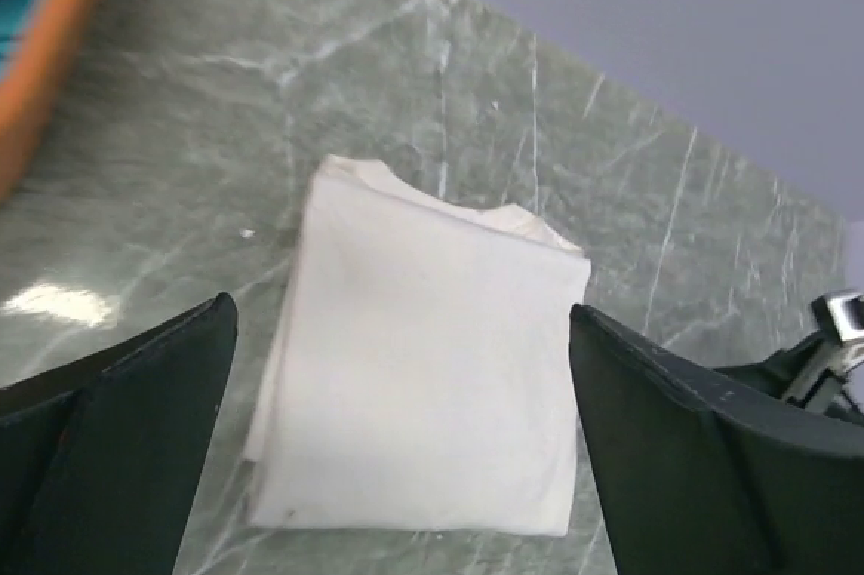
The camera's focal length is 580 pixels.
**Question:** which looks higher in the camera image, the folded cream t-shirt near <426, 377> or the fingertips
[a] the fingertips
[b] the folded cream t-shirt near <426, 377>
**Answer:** a

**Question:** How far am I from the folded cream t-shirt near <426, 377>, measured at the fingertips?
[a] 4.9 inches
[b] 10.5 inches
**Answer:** b

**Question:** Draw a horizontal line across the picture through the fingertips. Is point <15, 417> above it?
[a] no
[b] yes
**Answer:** a

